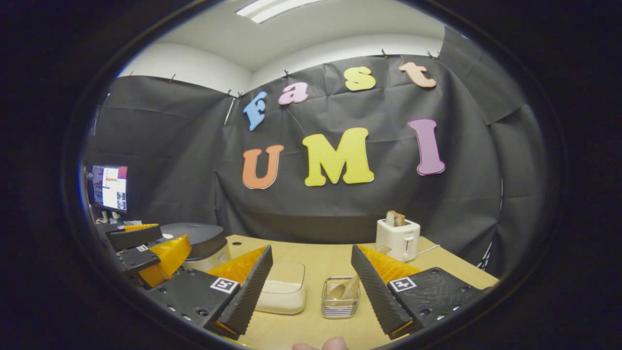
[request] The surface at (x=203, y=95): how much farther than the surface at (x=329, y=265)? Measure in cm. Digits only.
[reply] 37.7
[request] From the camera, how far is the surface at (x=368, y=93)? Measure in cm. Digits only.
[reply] 74.3
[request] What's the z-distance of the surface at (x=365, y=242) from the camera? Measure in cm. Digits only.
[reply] 71.7
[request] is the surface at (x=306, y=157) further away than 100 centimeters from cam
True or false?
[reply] False
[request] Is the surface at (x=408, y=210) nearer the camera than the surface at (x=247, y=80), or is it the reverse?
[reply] surface at (x=408, y=210)
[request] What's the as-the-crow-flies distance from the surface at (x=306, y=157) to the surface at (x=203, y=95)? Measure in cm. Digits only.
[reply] 116.5
